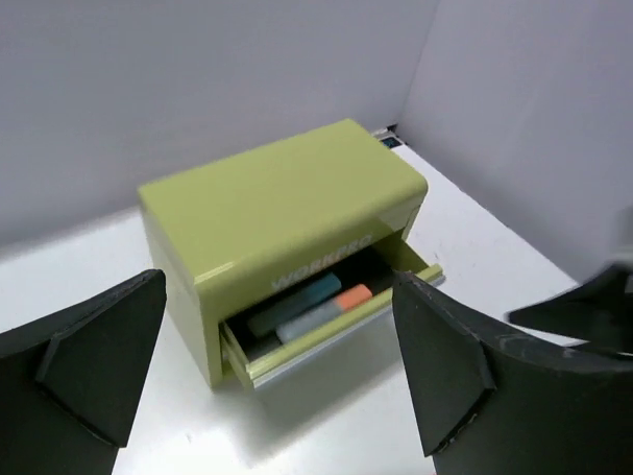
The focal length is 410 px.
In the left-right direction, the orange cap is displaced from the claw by 0.067 metres to the right.
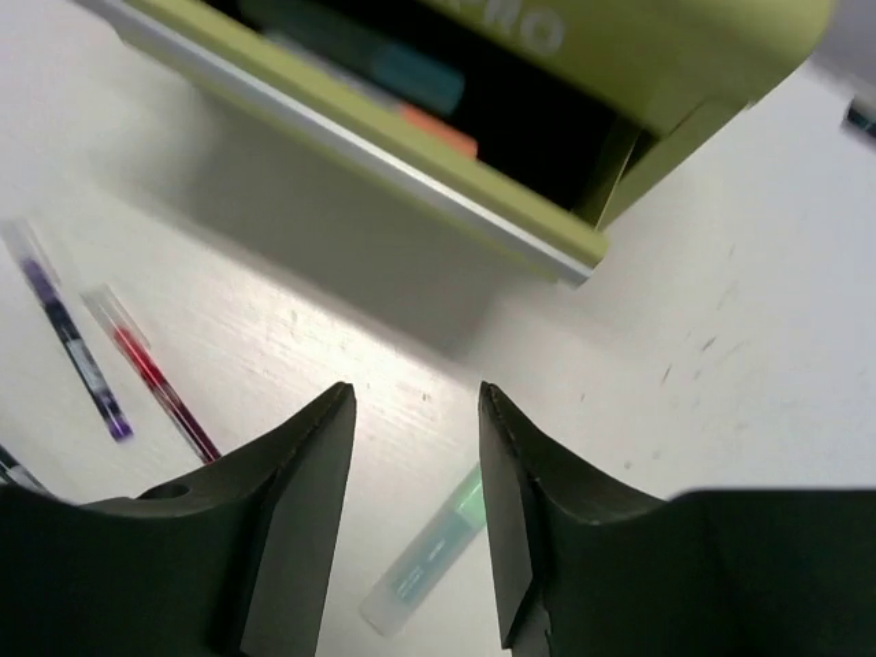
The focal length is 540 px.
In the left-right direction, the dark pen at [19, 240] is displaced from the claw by 0.234 metres to the left.
